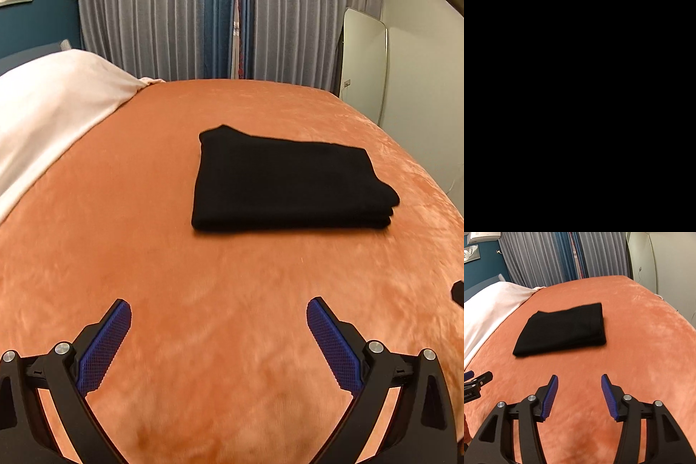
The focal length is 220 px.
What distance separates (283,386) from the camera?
0.16 meters

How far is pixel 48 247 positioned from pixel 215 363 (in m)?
0.30

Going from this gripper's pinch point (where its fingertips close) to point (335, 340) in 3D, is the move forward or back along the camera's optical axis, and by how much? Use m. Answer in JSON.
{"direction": "back", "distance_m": 0.051}

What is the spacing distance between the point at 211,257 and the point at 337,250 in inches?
6.54

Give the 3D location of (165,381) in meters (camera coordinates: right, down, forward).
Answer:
(-0.058, 0.132, 0.158)

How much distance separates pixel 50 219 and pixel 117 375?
0.31 m

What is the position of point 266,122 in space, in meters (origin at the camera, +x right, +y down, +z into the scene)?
(0.104, -0.320, 0.590)

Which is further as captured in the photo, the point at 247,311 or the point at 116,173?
the point at 116,173

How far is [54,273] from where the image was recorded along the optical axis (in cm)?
22.7

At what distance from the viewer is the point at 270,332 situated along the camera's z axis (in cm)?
19.8

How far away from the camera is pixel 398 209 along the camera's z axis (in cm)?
34.5

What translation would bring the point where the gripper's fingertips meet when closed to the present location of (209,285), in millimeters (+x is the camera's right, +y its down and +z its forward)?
(-16, 18, 105)

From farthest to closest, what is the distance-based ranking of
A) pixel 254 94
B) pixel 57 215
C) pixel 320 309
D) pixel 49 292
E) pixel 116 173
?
pixel 254 94
pixel 116 173
pixel 57 215
pixel 49 292
pixel 320 309

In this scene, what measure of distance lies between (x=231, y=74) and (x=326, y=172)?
1.68 meters

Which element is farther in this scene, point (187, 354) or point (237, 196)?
point (237, 196)

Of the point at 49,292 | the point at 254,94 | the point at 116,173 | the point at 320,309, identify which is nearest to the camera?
the point at 320,309

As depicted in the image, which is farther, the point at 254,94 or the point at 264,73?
the point at 264,73

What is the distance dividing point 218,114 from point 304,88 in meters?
0.87

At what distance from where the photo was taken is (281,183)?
30.2 centimetres

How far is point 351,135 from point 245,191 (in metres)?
0.53

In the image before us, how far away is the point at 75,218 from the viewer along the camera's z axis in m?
0.30

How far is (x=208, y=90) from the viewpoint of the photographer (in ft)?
3.06

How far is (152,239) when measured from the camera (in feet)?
0.91

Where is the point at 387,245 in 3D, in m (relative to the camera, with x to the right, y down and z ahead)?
(0.240, 0.018, 0.281)

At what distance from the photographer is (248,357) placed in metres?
0.18

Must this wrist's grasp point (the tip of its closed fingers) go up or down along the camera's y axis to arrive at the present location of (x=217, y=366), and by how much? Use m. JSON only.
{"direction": "down", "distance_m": 0.081}

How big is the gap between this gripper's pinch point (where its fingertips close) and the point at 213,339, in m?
0.09
